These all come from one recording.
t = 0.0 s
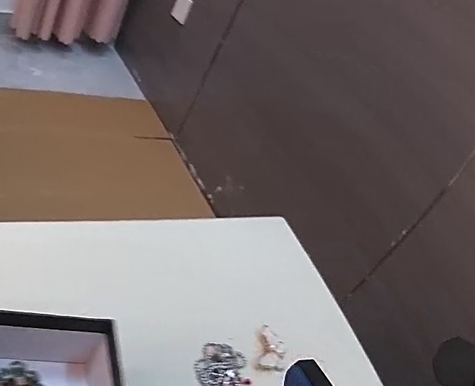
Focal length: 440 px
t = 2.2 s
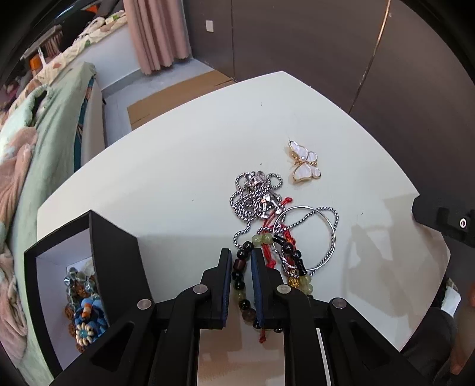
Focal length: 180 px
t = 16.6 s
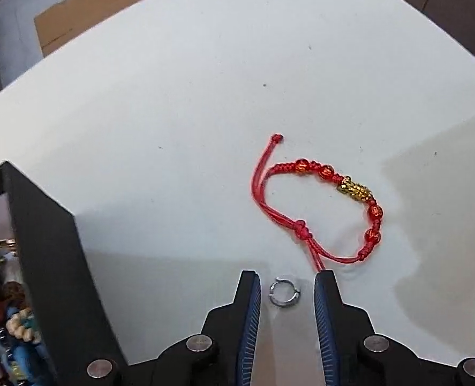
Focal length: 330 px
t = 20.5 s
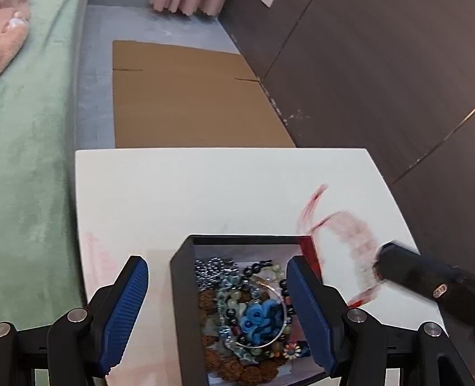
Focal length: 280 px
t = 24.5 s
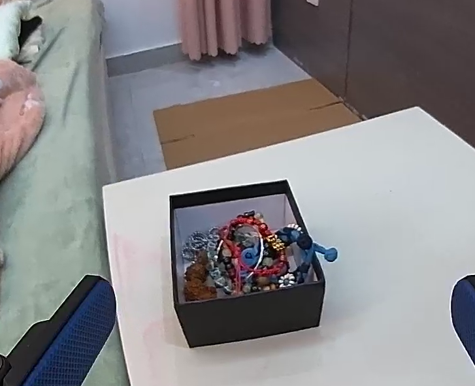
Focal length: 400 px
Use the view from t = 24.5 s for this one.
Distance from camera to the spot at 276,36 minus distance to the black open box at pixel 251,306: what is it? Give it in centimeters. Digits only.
161.1
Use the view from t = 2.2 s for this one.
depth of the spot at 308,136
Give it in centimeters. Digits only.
17.1
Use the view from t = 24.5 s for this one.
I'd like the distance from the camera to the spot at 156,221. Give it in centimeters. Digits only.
41.0
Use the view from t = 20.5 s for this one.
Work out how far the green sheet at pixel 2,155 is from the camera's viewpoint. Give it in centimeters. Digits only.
19.6
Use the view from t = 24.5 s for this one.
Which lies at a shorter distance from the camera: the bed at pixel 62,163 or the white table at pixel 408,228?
white table
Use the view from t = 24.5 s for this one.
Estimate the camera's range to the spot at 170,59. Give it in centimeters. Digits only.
187.3
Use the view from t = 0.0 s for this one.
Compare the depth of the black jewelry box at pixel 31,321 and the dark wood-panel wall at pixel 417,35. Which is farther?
dark wood-panel wall
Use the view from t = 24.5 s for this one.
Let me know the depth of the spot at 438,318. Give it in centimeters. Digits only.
29.0
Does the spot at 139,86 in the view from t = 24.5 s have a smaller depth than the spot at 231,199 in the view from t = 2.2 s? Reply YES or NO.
NO
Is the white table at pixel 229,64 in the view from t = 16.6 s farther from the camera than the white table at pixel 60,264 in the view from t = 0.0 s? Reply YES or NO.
NO
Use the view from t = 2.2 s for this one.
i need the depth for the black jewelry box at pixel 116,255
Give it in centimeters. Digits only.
9.3
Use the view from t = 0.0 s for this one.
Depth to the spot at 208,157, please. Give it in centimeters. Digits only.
126.4
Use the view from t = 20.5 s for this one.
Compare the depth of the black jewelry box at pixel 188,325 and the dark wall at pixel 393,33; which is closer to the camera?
black jewelry box
